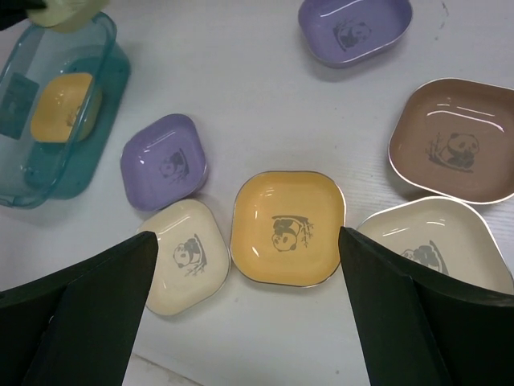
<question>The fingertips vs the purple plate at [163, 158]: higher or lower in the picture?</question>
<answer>lower</answer>
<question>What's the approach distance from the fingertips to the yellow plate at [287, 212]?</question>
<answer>around 7 inches</answer>
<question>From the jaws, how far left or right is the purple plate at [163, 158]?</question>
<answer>6 inches to the left</answer>
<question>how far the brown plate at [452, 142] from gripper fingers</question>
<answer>around 14 inches</answer>
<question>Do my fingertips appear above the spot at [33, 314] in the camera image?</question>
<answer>yes</answer>
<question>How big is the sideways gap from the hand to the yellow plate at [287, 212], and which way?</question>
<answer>2 inches to the right</answer>
